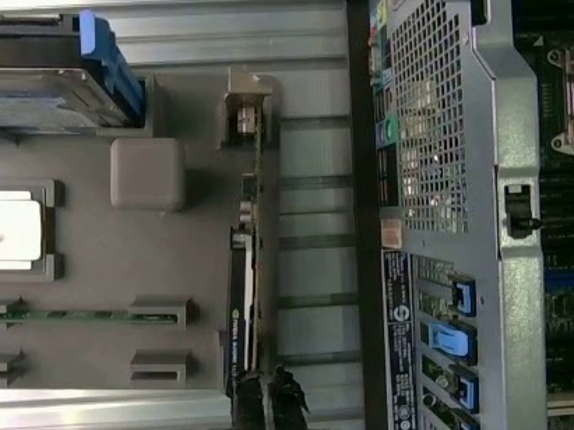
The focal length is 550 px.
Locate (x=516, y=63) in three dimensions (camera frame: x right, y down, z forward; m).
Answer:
(0.087, -0.058, 0.218)

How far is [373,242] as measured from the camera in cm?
36.2

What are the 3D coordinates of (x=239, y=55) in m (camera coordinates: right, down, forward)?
(-0.032, -0.107, 0.369)

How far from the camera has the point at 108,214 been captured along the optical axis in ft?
1.16

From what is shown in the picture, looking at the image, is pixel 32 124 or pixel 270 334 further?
pixel 270 334

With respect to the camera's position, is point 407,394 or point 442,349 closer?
point 442,349

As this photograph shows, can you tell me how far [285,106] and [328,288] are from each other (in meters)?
0.12

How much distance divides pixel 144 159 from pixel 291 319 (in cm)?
18.9

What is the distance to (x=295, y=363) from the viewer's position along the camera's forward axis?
371 mm

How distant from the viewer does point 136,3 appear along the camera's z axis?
14.27 inches

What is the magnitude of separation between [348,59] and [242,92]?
149mm

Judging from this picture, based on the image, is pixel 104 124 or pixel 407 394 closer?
pixel 104 124

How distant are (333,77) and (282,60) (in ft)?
0.12

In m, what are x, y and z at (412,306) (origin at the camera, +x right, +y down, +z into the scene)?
(0.081, 0.059, 0.362)

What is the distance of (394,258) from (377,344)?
5.8 cm

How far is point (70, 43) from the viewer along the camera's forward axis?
0.21m

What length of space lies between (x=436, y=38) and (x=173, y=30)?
180 millimetres

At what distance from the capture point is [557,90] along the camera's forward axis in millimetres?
373

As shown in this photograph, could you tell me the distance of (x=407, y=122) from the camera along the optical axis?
30.6cm

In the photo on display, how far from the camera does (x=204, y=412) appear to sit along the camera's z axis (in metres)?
0.36

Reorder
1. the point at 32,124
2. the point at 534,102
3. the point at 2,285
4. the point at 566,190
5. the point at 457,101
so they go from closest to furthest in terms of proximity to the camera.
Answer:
the point at 534,102
the point at 457,101
the point at 32,124
the point at 2,285
the point at 566,190

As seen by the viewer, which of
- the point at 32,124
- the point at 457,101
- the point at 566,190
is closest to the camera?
the point at 457,101

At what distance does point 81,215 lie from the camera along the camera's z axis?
350 millimetres
